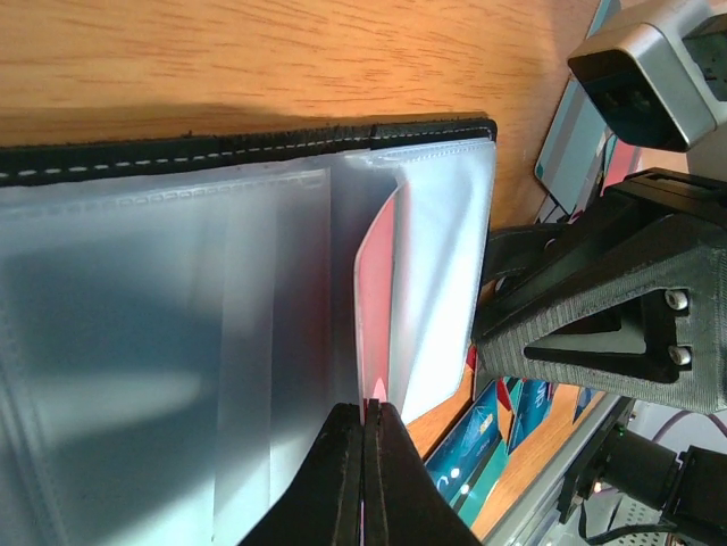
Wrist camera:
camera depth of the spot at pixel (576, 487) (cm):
41.7
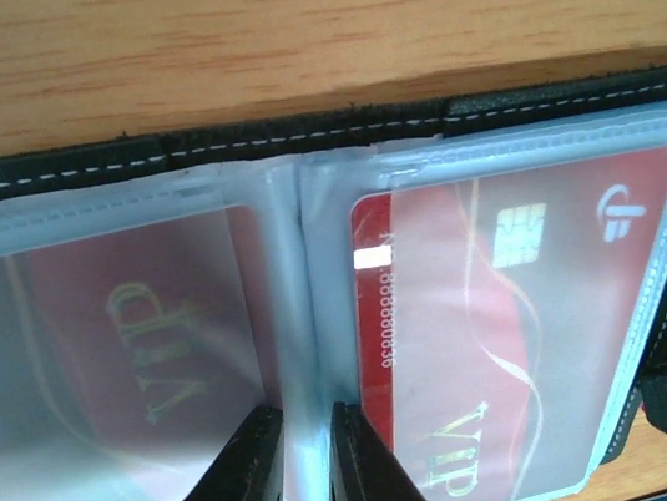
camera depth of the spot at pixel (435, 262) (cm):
8.1
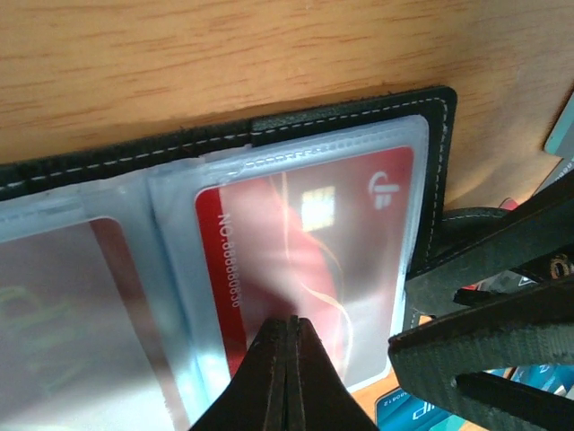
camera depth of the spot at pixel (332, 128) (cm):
8.2
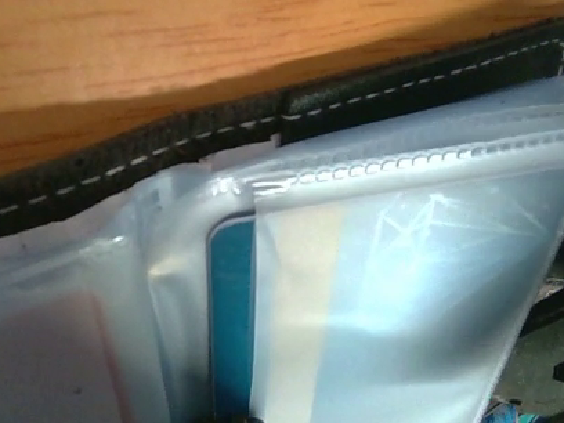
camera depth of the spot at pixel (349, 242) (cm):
7.9
